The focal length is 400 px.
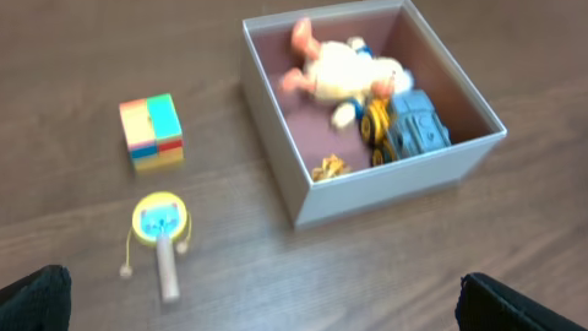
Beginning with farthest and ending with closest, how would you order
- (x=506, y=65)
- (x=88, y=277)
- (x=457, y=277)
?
(x=506, y=65), (x=457, y=277), (x=88, y=277)

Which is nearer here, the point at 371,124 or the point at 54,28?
the point at 371,124

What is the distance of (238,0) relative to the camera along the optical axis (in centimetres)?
53.6

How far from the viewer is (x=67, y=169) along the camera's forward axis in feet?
1.251

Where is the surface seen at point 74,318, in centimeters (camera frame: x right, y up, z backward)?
(-18.2, -12.6, -32.0)

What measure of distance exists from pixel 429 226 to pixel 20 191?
1.315ft

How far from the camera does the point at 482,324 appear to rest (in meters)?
0.090

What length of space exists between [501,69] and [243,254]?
0.419 m

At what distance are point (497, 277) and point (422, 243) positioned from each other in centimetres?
7.5

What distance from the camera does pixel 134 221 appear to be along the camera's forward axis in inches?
14.08

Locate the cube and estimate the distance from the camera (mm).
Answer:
(151, 131), 358 mm

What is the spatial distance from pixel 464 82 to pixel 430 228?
146mm

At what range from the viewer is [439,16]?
577mm

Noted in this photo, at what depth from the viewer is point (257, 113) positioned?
1.371 feet

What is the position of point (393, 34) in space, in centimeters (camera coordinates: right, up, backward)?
(11.8, 15.6, -47.6)

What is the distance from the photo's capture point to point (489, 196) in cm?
43.7

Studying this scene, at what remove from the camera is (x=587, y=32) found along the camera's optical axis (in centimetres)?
60.3
